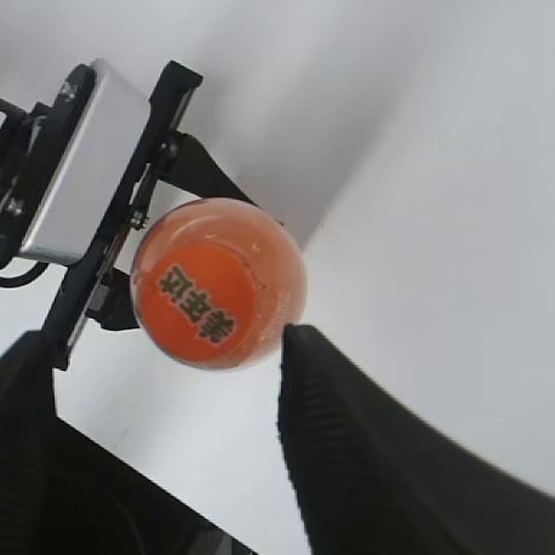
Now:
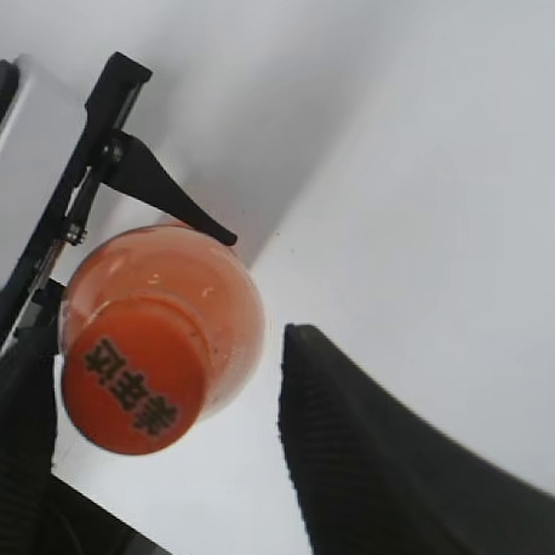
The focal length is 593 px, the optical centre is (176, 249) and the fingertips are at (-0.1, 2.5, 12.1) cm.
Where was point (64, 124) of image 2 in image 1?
[131, 115]
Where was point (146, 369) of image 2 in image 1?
[208, 289]
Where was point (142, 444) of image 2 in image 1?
[206, 349]
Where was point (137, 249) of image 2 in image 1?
[195, 216]
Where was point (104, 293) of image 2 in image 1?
[169, 247]
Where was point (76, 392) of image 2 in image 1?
[153, 310]
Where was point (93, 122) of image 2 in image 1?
[154, 121]
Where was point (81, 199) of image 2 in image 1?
[143, 190]
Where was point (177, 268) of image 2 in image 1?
[229, 227]
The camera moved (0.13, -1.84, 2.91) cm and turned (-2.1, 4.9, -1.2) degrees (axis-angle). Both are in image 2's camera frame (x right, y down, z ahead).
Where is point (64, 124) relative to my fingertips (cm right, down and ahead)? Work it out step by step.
Same point in image 1: (131, 115)
Lens distortion: small
Corrected for the turn = (131, 115) rotated by (2.1, -4.9, 1.2) degrees = (82, 89)
Shift in y = 89 − 124 = -35 px
Pixels from centre = 89 − 249 = -160 px
Depth = (focal length × move down − pixels from centre × move ahead) ÷ shift = (593 × (-1.84) − (-160) × 2.91) ÷ (-35) = (-1091.12 − (-465.6)) ÷ (-35) = -625.52 ÷ (-35) = 17.9 cm
Right of the camera = (x − centre x) × depth ÷ focal length = (64 − 176) × 17.9 ÷ 593 = -3.4 cm
Down from the camera = (y − centre y) × depth ÷ focal length = (124 − 249) × 17.9 ÷ 593 = -3.8 cm
From the fingertips = (right, down, depth) − fingertips = (-3.4, -3.8, 17.9) − (-0.1, 2.5, 12.1) = (-3.3, -6.3, 5.8) cm
Would closing now pinch that exact spot? no
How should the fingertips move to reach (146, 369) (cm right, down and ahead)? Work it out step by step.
Same point in image 1: (208, 289)
Lens distortion: small
Corrected for the turn = (208, 289) rotated by (2.1, -4.9, 1.2) degrees = (157, 267)
Shift in y = 267 − 369 = -102 px
Pixels from centre = 267 − 249 = 18 px
Depth = (focal length × move down − pixels from centre × move ahead) ÷ shift = (593 × (-1.84) − 18 × 2.91) ÷ (-102) = (-1091.12 − 52.38) ÷ (-102) = -1143.5 ÷ (-102) = 11.2 cm
Right of the camera = (x − centre x) × depth ÷ focal length = (146 − 176) × 11.2 ÷ 593 = -0.6 cm
Down from the camera = (y − centre y) × depth ÷ focal length = (369 − 249) × 11.2 ÷ 593 = 2.3 cm
From the fingertips = (right, down, depth) − fingertips = (-0.6, 2.3, 11.2) − (-0.1, 2.5, 12.1) = (-0.5, -0.2, -0.9) cm
Would closing now pinch that exact spot? yes
